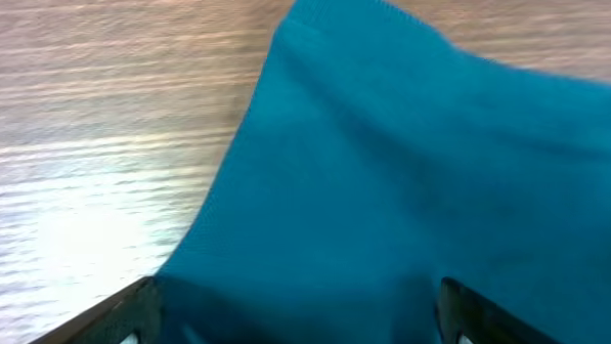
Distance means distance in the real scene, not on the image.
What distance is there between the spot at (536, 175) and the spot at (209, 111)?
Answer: 4.4 inches
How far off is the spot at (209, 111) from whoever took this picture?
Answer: 4.4 inches
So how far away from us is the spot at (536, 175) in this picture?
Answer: 4.3 inches
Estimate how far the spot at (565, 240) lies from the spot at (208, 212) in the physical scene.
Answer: 4.5 inches
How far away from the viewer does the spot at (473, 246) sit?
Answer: 4.2 inches
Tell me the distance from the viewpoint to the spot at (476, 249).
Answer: 4.2 inches
